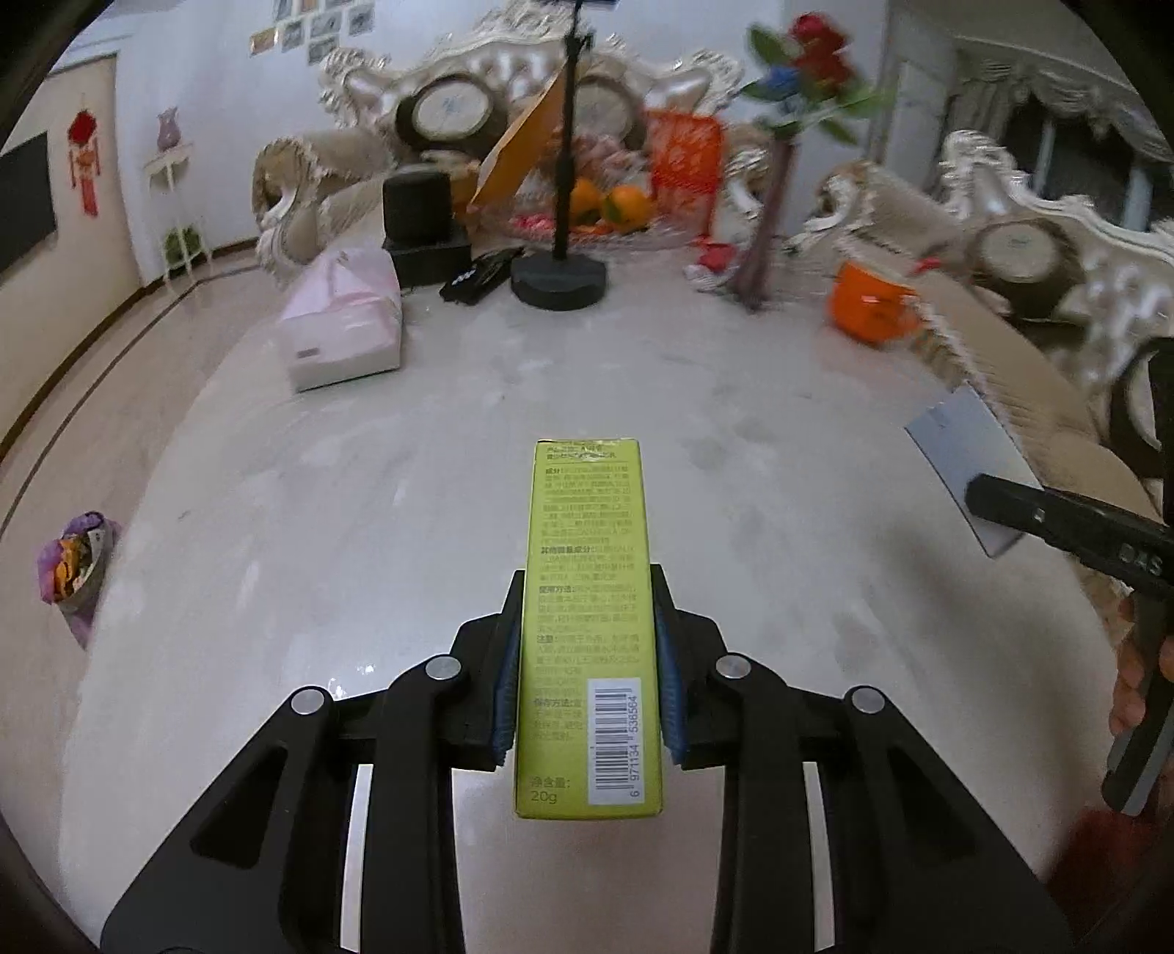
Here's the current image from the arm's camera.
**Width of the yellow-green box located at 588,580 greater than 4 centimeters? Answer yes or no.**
no

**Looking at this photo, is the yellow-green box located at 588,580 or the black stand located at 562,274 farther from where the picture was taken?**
black stand

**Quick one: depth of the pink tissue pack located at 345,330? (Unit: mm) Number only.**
272

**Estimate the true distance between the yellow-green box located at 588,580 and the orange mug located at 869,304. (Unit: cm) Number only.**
46.8

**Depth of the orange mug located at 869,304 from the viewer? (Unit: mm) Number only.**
389

